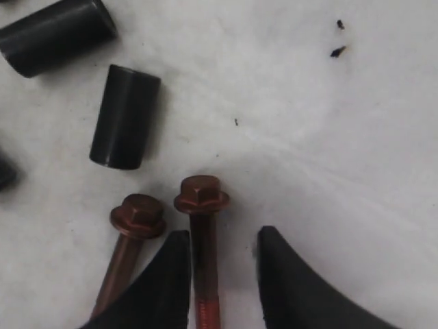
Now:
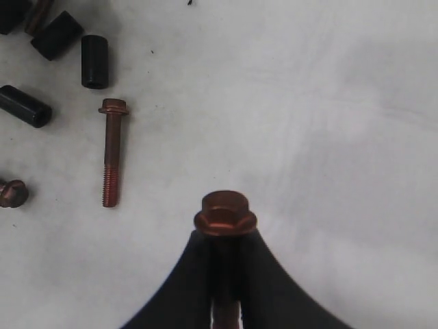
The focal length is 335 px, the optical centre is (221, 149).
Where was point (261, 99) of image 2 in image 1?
[377, 257]
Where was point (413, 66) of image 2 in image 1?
out of view
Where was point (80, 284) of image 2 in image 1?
out of view
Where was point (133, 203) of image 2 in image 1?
out of view
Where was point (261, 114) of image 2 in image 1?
[369, 281]
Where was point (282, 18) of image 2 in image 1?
out of view
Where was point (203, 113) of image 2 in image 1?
hidden
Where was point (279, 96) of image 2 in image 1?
[405, 261]
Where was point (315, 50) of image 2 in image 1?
out of view
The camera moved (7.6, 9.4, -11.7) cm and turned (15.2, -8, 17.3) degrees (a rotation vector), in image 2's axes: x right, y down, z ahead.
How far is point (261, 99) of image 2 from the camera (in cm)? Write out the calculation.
In image 1: (377, 257)
Lens distortion: small
Without the rotation = (377, 257) rotated by (-15.2, 8, -17.3) degrees = (508, 307)
Parallax in x = 508 - 261 = 247 px
Pixels from centre = 508 - 221 = 287 px
Depth = (focal length * move right - pixels from centre * move ahead) / parallax = (335 * 7.6 - 287 * (-11.7)) / 247 = (2546 - (-3357.9)) / 247 = 5903.9 / 247 = 23.9 cm
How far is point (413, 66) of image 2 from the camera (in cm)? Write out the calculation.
In image 1: out of view, so can't triangulate
Depth ~ 23.6 cm
